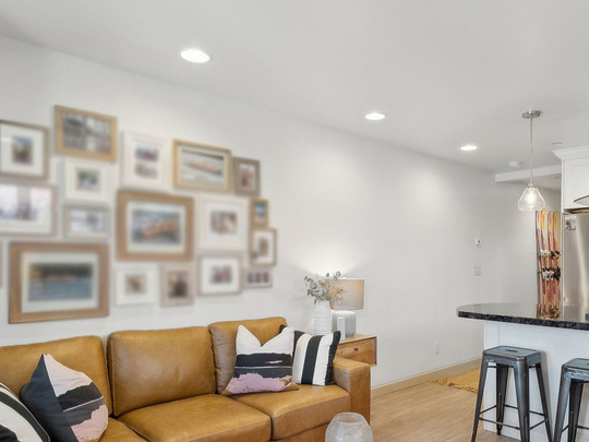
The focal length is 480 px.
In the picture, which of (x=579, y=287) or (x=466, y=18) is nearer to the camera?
(x=466, y=18)

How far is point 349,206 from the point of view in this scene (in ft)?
14.7

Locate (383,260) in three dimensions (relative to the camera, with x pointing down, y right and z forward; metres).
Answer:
(0.41, 0.92, 4.75)

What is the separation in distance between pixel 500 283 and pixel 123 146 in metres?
5.07

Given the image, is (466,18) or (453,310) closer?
(466,18)

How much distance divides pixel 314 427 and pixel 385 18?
7.72ft

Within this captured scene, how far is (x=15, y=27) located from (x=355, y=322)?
301 centimetres

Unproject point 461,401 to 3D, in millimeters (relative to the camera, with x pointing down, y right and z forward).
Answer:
(1711, 1597, 4233)

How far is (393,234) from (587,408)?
2439 millimetres

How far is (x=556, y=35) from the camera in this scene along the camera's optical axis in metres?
2.54

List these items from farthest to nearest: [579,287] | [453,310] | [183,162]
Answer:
[453,310] > [579,287] > [183,162]

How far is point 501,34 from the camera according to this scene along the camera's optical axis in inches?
101

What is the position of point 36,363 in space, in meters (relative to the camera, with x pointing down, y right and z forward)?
(0.76, -1.33, 2.58)

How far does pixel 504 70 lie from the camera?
304 centimetres

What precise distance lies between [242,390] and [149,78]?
216 cm

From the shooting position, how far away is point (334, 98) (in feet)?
12.0

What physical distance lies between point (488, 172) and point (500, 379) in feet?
11.5

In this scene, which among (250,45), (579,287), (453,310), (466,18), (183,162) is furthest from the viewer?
(453,310)

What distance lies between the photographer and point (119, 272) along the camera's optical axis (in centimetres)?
314

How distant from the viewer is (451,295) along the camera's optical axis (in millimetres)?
5449

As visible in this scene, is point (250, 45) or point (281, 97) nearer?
point (250, 45)

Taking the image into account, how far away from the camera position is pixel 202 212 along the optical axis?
3.53 m

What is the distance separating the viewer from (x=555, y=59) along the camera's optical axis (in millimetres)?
2845
